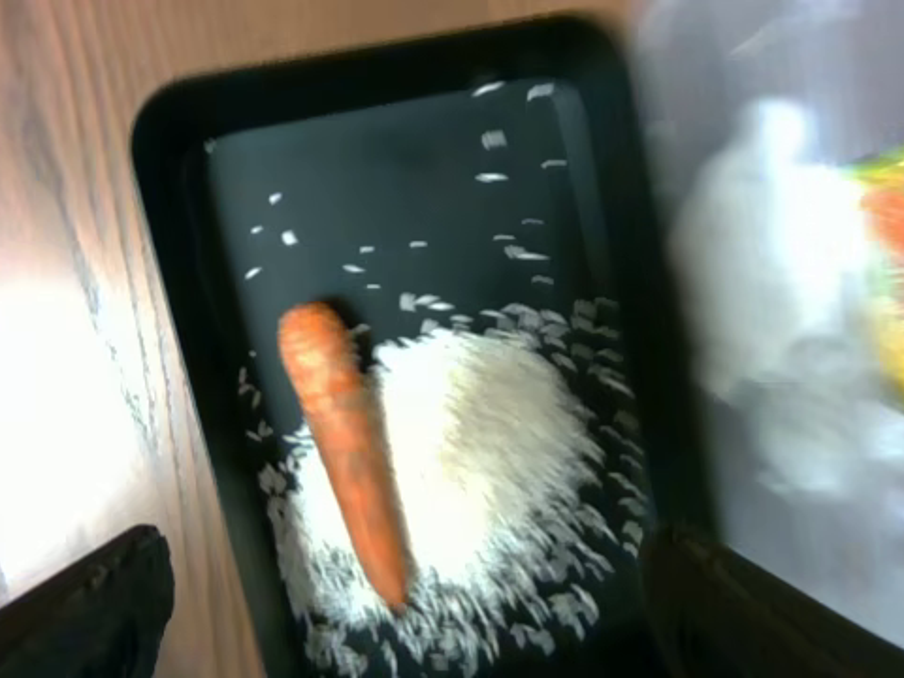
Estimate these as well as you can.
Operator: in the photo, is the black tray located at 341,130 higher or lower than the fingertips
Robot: higher
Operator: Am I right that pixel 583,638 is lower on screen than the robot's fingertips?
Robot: yes
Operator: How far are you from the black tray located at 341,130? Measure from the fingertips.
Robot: 19.9 cm
